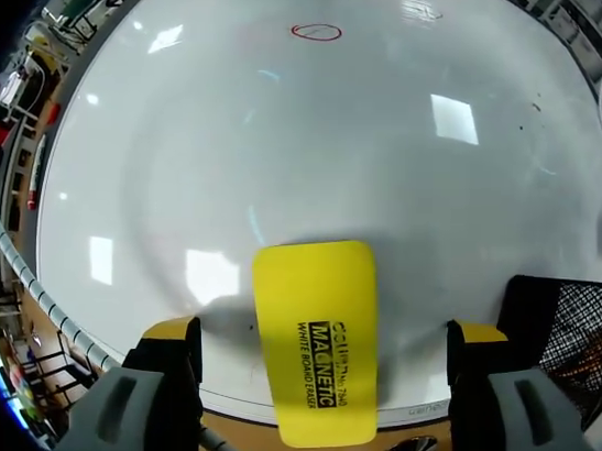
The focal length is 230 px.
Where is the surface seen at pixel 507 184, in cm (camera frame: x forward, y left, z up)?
(10.8, -13.8, 2.8)

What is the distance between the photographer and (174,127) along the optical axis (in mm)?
132

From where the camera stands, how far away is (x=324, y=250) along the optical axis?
0.298 feet

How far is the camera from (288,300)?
9.0 centimetres

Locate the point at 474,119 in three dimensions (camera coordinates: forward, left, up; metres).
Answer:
(0.115, -0.118, 0.075)

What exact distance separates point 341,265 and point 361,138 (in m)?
0.074

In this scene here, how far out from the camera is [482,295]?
10.4 cm

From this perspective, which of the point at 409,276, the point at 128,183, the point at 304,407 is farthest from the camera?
the point at 128,183

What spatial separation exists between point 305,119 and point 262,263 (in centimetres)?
8.4

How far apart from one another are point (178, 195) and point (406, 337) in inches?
6.07

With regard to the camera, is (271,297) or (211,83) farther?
(211,83)

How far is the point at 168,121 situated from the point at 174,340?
13.9 cm

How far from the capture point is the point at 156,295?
12.2 centimetres

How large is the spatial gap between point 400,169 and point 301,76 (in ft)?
0.284

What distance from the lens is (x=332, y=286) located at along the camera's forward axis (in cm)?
8.8

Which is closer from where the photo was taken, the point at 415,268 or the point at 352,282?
the point at 352,282

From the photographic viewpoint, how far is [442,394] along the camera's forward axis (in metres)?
0.100

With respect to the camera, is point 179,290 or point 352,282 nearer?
point 352,282

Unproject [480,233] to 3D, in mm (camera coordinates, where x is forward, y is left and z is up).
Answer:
(108, -106, -5)

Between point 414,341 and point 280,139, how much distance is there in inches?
5.38

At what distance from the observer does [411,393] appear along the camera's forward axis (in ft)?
0.336

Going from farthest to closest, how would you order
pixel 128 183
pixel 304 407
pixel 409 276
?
pixel 128 183, pixel 409 276, pixel 304 407

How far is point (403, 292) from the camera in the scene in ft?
0.360
